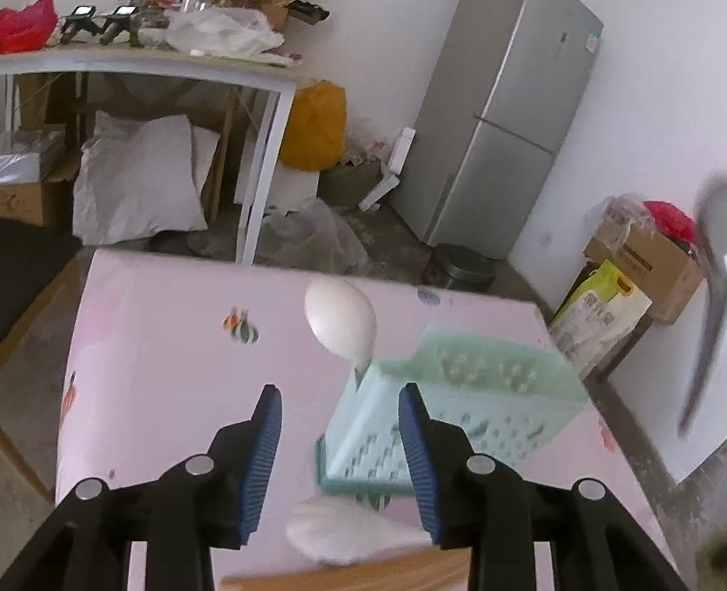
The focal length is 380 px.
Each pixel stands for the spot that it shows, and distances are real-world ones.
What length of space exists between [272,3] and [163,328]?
1756mm

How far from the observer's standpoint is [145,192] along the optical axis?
1222mm

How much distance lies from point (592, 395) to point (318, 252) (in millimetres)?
1344

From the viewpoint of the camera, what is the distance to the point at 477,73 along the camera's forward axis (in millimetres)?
1626

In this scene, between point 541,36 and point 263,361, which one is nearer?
point 263,361

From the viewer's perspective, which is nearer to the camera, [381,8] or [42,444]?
[42,444]

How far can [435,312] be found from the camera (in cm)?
56.8

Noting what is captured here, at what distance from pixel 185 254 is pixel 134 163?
16.06 inches

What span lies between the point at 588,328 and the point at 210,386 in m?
1.351

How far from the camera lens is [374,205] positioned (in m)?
2.192

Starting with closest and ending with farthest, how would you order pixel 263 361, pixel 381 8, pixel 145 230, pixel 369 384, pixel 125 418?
pixel 369 384 → pixel 125 418 → pixel 263 361 → pixel 145 230 → pixel 381 8

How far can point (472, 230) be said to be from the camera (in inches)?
79.79

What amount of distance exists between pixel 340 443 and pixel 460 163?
1.763 meters

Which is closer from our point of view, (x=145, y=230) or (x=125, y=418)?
(x=125, y=418)

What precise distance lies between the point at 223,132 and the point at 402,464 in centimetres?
156.3

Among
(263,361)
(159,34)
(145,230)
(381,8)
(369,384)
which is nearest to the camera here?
(369,384)

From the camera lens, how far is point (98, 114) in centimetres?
107.7

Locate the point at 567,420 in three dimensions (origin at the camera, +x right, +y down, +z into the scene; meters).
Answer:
(0.167, 0.100, 0.264)

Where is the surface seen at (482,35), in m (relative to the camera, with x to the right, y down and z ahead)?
(0.633, -1.345, 1.560)

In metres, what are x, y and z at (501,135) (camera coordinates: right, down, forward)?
(0.698, -0.799, 1.698)

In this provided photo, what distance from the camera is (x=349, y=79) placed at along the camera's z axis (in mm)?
1869

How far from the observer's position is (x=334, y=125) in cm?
169.3

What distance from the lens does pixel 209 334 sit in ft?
1.233
